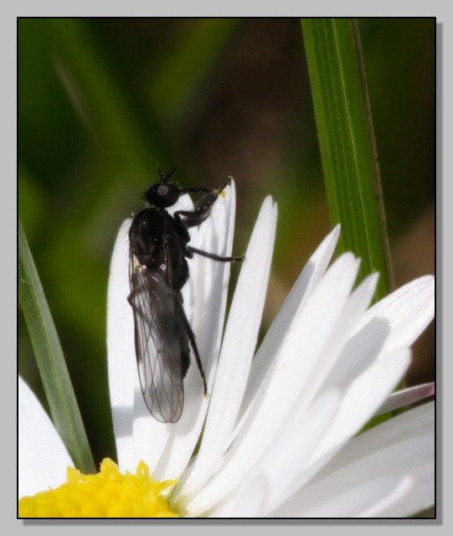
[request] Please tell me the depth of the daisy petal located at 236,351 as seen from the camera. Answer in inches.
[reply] It's 1.7 in away.
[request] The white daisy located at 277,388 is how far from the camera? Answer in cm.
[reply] The depth is 4.0 cm.
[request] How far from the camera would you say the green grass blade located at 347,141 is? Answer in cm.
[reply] Looks like 4.5 cm.
